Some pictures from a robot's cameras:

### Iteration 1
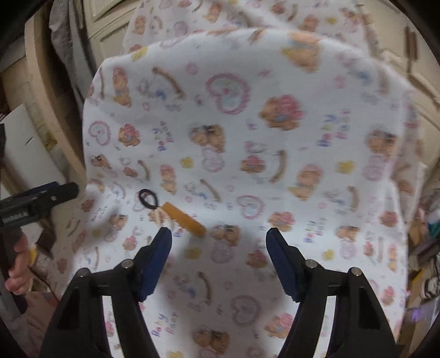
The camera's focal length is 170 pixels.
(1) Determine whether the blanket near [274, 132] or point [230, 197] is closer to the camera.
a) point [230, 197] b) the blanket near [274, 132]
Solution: b
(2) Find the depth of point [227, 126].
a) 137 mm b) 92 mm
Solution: a

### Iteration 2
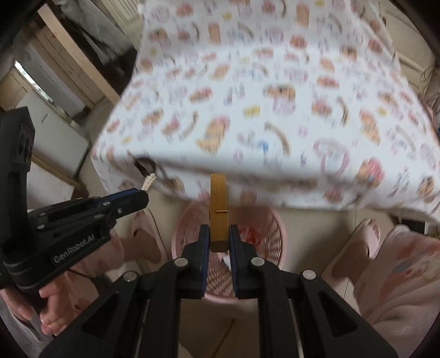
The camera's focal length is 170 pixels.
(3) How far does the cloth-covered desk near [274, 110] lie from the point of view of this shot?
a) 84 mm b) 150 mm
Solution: b
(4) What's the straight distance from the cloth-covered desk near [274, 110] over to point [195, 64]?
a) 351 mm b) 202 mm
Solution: b
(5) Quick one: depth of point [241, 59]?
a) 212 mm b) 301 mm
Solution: a
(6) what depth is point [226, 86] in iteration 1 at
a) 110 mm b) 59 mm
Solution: a
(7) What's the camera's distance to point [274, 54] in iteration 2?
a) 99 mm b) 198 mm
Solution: b
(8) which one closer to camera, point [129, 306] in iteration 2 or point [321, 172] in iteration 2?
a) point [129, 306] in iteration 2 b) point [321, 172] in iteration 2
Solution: a
